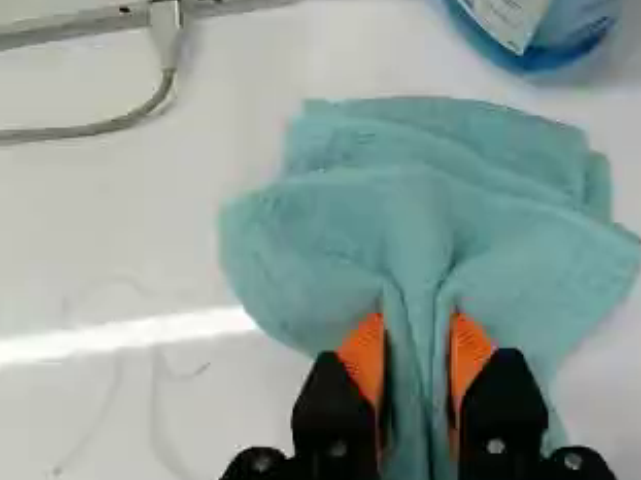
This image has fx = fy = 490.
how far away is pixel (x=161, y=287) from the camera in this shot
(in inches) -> 9.2 inches
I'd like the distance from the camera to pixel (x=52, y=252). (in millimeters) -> 244 millimeters
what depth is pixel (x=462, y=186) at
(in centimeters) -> 18.9 centimeters
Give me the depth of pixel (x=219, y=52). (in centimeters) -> 25.8 centimeters
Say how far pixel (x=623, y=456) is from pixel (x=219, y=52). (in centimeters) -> 26.3 centimeters
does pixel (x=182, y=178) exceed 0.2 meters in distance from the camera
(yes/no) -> yes
